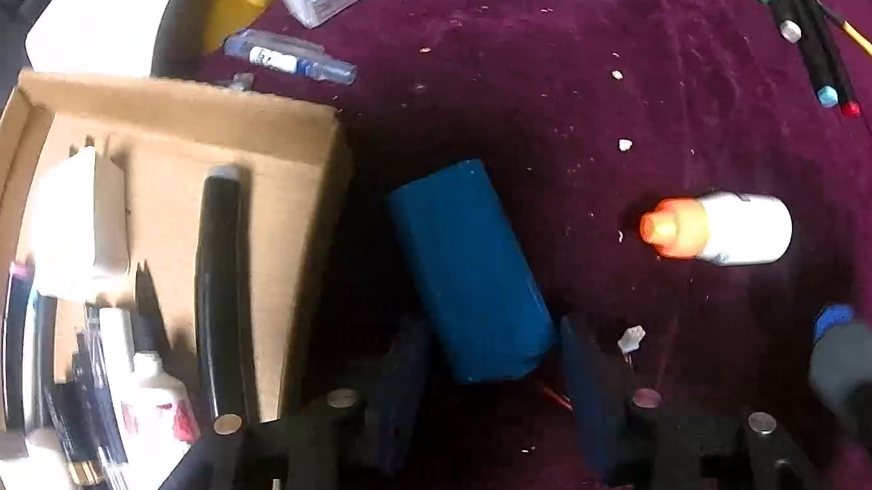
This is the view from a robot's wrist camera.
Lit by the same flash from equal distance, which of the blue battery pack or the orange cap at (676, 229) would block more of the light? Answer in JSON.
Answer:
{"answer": "the blue battery pack"}
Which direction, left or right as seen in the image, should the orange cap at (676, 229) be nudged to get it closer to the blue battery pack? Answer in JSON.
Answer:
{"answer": "left"}
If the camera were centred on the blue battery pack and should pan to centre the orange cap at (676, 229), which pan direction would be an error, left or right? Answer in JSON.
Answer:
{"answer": "left"}
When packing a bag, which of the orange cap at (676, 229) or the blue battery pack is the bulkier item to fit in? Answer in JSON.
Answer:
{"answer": "the blue battery pack"}
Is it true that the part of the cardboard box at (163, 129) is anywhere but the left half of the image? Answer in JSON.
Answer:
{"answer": "no"}
